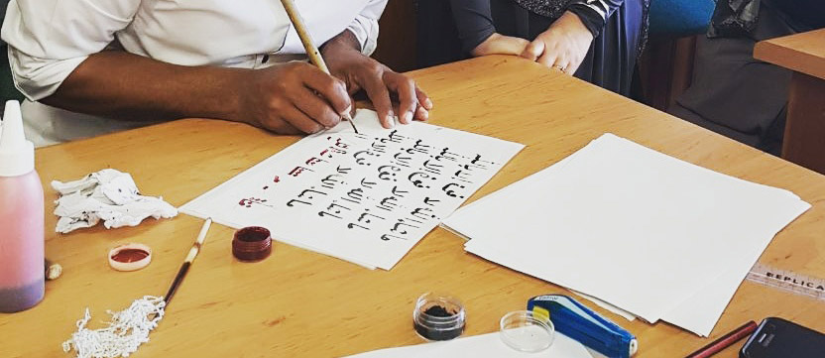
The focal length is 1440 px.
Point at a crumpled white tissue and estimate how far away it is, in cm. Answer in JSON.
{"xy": [105, 202], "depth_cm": 139.3}
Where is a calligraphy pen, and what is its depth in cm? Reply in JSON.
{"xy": [187, 262], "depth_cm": 130.9}
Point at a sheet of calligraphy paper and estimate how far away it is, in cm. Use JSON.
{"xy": [359, 187], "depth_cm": 146.3}
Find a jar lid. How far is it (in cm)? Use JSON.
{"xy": [527, 331], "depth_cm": 121.7}
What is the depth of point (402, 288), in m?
1.29
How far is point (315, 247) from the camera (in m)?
1.34
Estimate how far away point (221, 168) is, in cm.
152.2
